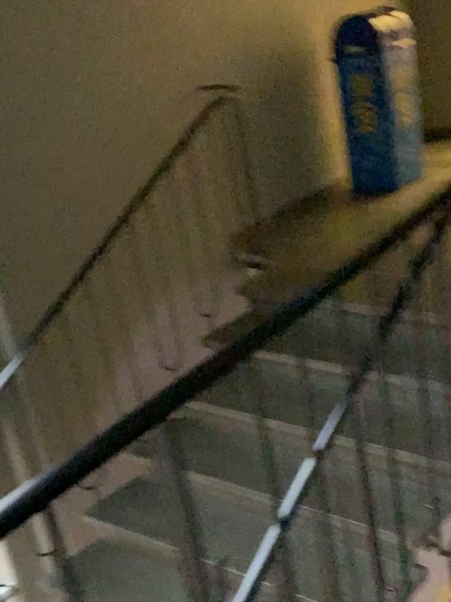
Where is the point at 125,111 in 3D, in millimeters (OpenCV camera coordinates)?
(-507, -958, 4731)

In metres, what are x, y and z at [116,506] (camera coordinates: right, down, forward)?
(-0.49, 0.92, 4.04)

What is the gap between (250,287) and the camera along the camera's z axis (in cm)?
471

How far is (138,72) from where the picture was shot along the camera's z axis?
4.81m

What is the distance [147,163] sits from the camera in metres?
4.87

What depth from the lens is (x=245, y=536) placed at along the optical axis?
3393mm

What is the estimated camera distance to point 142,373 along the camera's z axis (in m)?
4.44

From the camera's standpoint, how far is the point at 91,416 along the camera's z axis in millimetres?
4304

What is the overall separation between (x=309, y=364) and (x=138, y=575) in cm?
117

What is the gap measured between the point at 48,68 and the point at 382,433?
2.26 m

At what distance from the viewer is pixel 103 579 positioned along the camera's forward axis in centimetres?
391

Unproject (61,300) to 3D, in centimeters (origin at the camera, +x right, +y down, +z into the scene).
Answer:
(-79, 0, 441)

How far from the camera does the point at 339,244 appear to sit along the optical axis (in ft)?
16.0

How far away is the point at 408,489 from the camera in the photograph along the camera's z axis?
3350 mm
